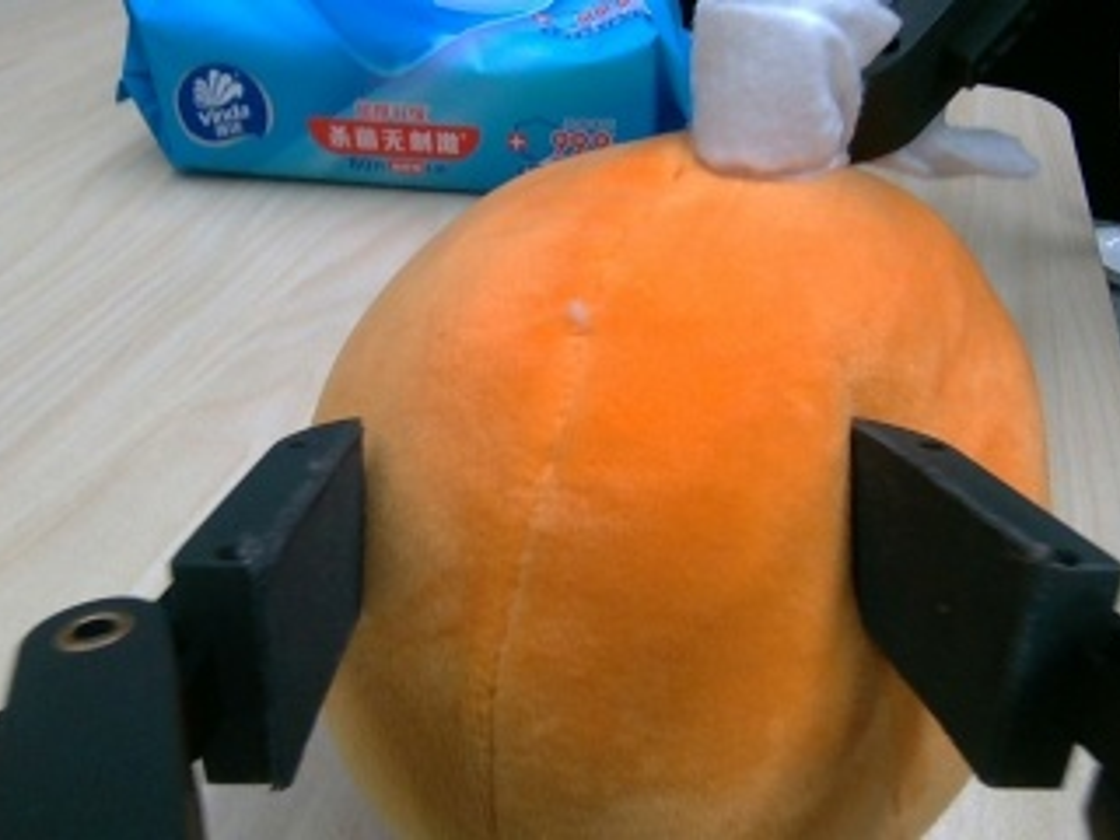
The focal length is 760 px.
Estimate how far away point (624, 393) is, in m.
0.08
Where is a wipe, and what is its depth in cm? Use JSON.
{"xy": [771, 82], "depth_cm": 11.1}
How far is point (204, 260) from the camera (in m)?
0.26
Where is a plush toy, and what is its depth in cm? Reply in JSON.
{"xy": [635, 488], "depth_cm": 7.8}
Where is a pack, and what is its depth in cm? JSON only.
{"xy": [407, 89], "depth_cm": 25.7}
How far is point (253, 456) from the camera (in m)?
0.20
